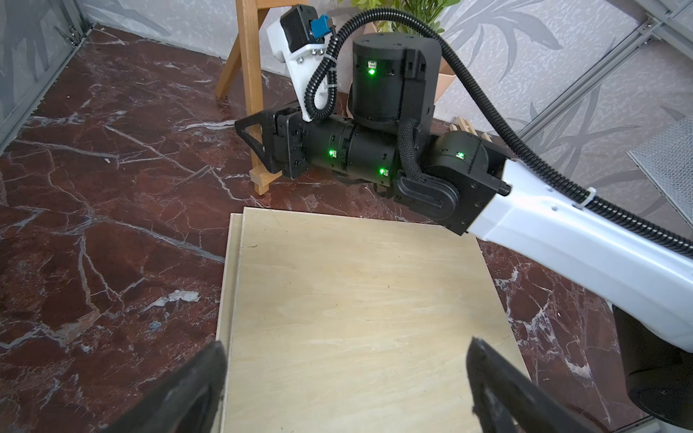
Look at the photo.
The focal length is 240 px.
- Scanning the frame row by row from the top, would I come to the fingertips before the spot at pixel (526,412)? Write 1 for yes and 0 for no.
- 1
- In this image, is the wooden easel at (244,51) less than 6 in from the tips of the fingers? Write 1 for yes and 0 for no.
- 0
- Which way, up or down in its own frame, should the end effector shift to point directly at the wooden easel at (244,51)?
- up
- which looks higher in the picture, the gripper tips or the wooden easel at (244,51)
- the wooden easel at (244,51)
